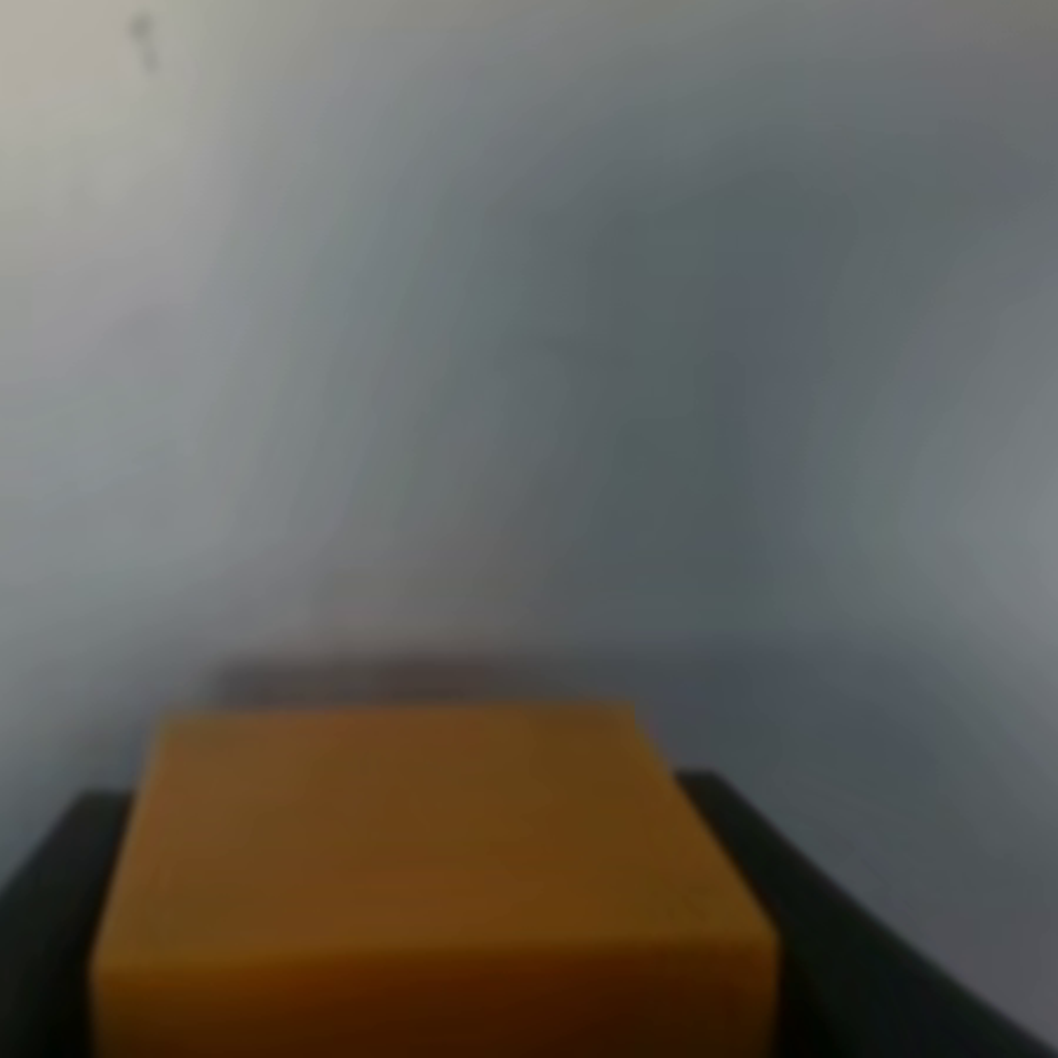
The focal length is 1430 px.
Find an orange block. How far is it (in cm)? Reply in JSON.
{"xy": [440, 880], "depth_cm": 10.4}
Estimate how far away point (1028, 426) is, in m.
0.142
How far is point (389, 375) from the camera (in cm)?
13.6
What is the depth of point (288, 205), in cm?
13.1
